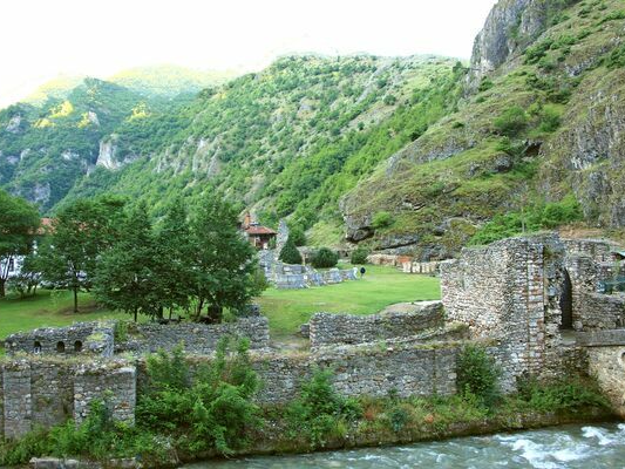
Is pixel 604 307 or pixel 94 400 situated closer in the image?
pixel 94 400

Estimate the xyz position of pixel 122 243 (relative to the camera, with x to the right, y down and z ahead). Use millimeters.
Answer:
(-7688, 357, 25006)

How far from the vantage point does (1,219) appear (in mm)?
46049

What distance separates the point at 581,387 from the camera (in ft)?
64.6

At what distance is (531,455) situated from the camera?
16316mm

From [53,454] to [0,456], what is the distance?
3.86 ft

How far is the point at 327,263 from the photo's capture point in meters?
54.3

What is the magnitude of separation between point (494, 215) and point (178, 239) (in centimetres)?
5314

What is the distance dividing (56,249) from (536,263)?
86.9ft

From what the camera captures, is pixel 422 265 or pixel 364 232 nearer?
pixel 422 265

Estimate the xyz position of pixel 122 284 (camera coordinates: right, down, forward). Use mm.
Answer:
(-7433, 1951, 24176)

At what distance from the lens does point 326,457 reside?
16014 mm

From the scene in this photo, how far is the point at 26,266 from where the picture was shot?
4047cm

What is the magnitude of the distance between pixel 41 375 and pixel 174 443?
12.1ft

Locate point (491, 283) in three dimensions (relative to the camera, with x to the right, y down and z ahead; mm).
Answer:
(5986, 1624, 20550)

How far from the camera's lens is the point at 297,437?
647 inches

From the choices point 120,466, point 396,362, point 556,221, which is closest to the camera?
point 120,466

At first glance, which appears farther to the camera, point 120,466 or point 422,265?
point 422,265

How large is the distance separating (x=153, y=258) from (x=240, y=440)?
1008 cm

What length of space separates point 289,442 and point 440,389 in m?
5.07

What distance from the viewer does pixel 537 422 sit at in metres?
18.7

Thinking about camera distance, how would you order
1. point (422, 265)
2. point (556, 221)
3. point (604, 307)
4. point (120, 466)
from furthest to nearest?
point (556, 221) > point (422, 265) > point (604, 307) > point (120, 466)

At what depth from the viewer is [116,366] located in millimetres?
15524
